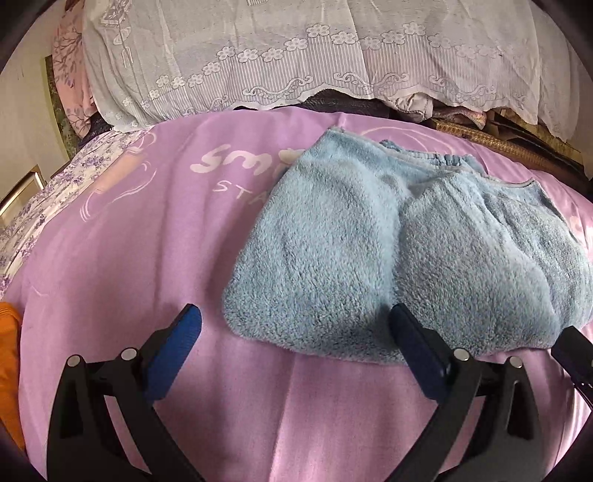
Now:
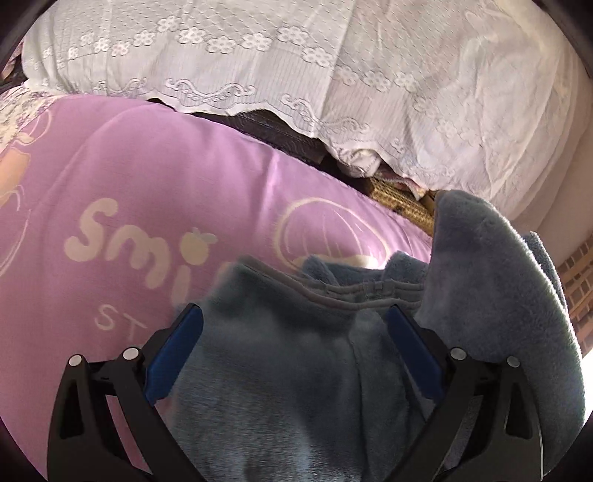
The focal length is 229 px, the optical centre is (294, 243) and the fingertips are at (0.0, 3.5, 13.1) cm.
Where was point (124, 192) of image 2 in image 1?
[233, 141]
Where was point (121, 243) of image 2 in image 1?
[234, 157]
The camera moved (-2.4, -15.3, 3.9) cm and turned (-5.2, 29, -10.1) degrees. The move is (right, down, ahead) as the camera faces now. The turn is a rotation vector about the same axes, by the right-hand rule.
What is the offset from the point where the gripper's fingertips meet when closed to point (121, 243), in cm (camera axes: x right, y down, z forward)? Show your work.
Same point in image 1: (234, 157)
Lens distortion: too large to triangulate
Depth by eye: about 15.7 cm
Right of the camera: about -15.0 cm
Down from the camera: about 0.0 cm
From the fingertips = (right, down, depth) - fingertips = (-15.0, 0.0, 15.7) - (0.0, 3.5, 13.1) = (-15.0, -3.5, 2.6) cm
Between the fingers? no
